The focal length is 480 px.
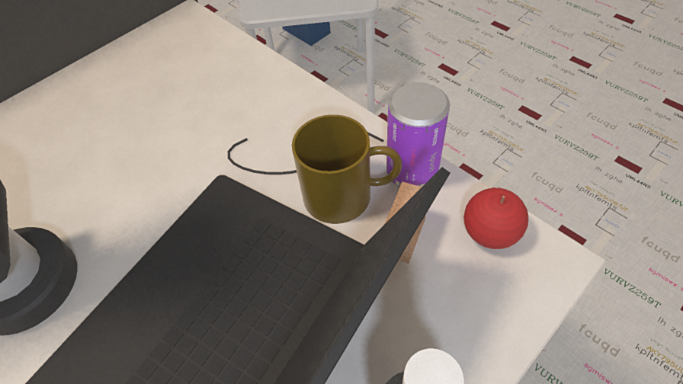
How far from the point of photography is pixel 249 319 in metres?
0.49

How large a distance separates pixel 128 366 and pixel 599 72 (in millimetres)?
1997

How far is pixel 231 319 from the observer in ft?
1.63

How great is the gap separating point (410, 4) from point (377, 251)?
6.876 ft

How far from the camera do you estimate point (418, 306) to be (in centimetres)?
50.6

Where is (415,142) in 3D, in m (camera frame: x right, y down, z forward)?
(0.080, -0.054, 0.517)

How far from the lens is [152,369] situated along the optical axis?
1.545ft

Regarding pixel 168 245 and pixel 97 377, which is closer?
pixel 97 377

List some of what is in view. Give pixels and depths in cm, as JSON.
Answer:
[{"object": "can", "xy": [417, 130], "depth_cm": 50.2}, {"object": "mug", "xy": [337, 152], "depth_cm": 59.0}]

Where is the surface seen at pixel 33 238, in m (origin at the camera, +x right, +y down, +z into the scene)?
(-0.350, 0.053, 0.543)

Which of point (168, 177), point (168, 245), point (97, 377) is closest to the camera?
point (97, 377)

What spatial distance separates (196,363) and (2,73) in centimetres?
55.7

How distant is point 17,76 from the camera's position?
2.399ft

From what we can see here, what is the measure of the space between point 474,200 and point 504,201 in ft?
0.10

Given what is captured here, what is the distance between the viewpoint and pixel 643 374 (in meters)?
1.24

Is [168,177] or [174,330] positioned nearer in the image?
[174,330]

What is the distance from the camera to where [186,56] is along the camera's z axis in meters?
0.77

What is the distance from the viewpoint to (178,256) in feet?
1.79
